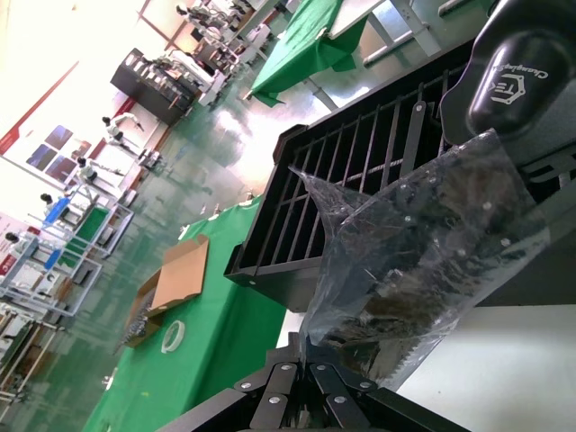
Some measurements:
Prompt: Between the surface at (435, 76) and the surface at (393, 47), which is nearer the lens?
Response: The surface at (435, 76).

Prompt: camera to the surface at (574, 261) longer than camera to the surface at (405, 36)? Reply YES or NO.
Response: NO.

Prompt: Seen from the camera, which is farther off, the surface at (133, 26) or the surface at (499, 392)?
Response: The surface at (133, 26).

